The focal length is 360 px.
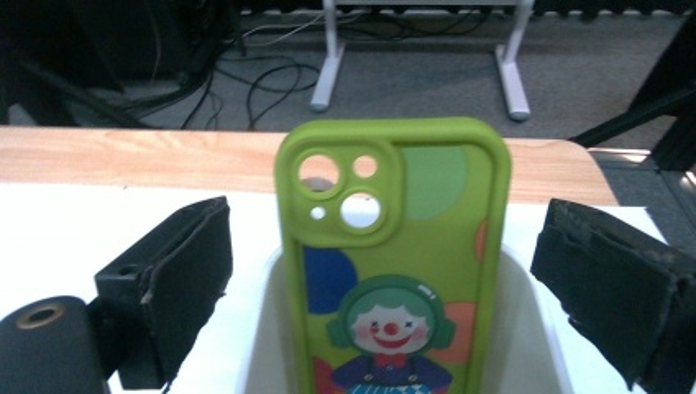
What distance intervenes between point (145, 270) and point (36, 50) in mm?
1542

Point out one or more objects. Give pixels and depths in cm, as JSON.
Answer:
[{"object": "green phone case", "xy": [394, 263], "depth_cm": 12.7}]

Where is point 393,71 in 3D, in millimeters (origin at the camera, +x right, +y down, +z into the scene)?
(201, -548, 1565)

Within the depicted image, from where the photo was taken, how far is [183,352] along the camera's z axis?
0.229 feet

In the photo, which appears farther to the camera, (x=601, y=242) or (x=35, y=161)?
(x=35, y=161)

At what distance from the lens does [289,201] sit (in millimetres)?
117

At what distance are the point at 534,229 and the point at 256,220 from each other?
0.662ft

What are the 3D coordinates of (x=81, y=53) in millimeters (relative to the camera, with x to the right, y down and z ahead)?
(-868, -466, 1154)

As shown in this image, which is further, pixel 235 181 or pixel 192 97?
pixel 192 97

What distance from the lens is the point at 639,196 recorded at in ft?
3.63

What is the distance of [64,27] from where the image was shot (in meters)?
1.09

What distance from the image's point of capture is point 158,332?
0.203 feet

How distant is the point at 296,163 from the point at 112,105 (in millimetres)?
1468

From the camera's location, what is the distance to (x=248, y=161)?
1.097 ft

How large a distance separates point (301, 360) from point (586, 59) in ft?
6.28

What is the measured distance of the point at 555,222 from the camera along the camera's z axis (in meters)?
0.09

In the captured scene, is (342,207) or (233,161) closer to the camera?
(342,207)

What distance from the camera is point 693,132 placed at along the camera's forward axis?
103.5cm
